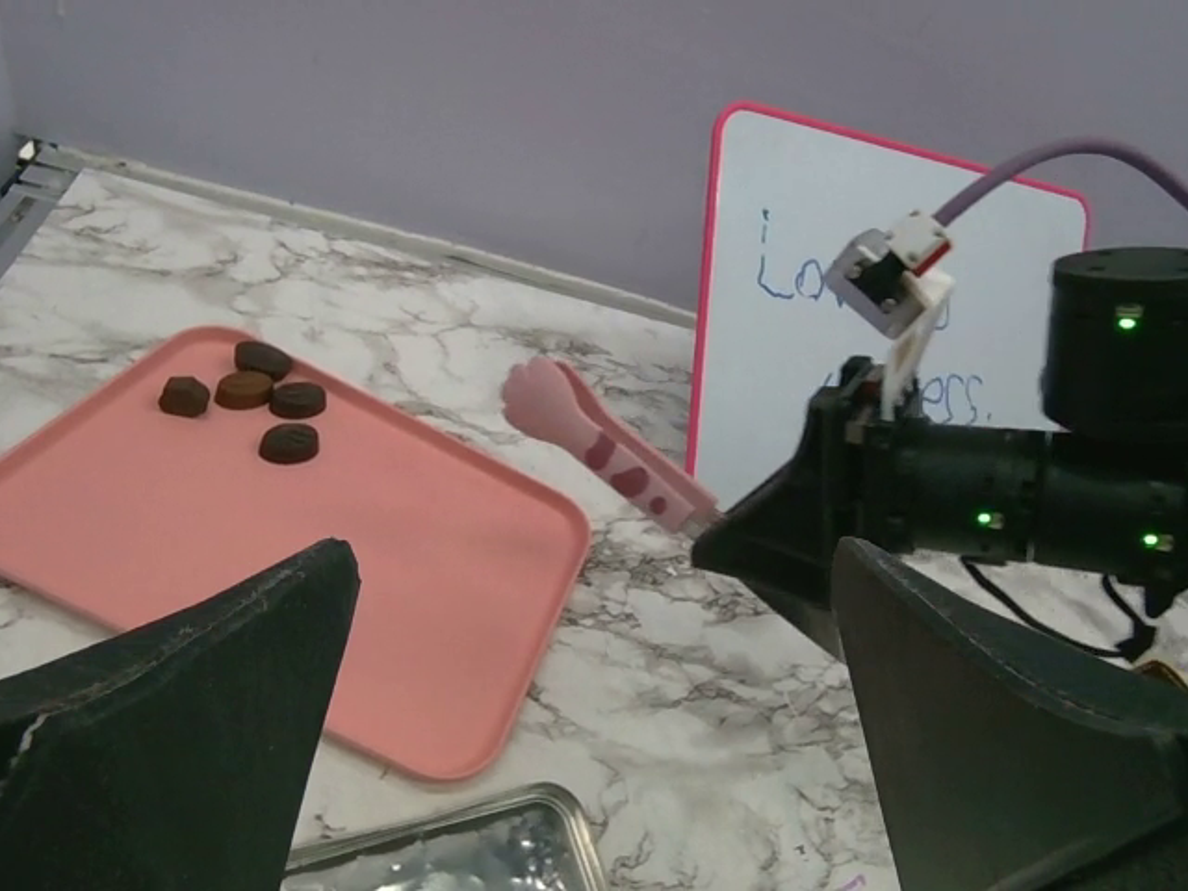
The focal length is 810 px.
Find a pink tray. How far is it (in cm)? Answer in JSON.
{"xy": [134, 509], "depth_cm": 44.3}
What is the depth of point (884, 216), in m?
0.627
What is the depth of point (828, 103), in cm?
69.6
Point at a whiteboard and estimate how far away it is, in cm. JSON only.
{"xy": [812, 180], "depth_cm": 59.2}
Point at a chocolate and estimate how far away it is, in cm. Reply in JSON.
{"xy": [286, 446], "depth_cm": 49.9}
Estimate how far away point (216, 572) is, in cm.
43.7
